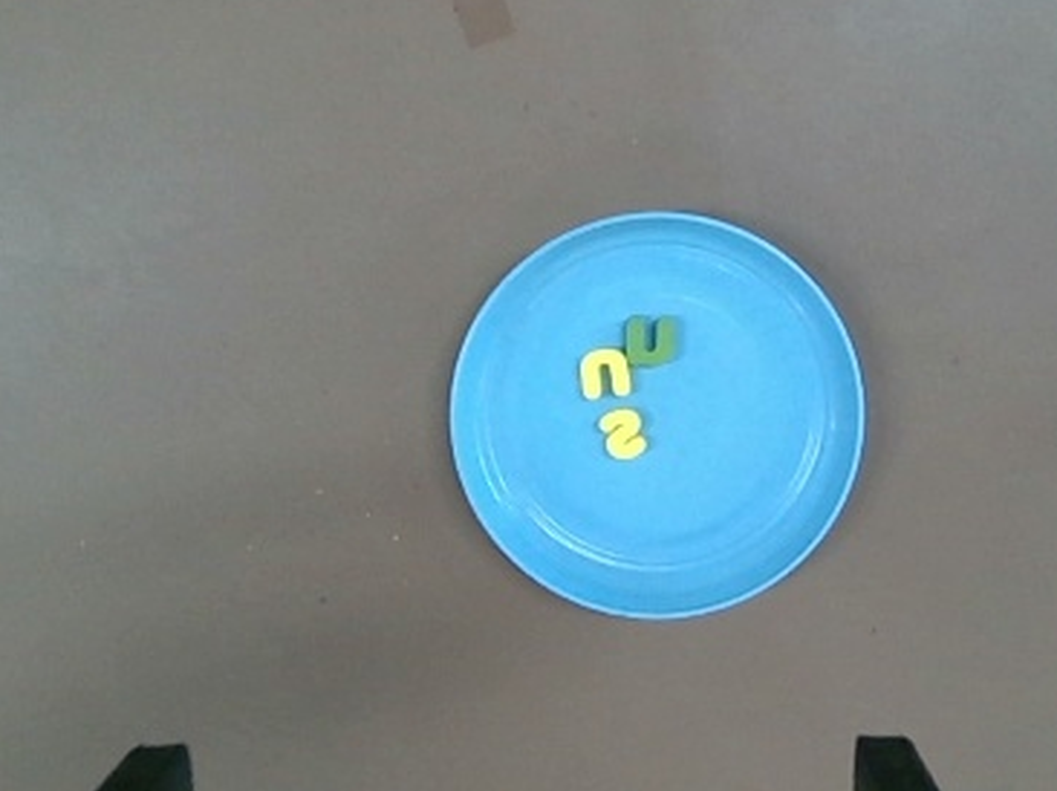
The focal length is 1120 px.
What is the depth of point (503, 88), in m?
0.542
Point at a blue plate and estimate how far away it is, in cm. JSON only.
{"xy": [685, 526], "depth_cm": 56.1}
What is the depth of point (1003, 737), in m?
0.580
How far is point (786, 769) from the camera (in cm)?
58.5
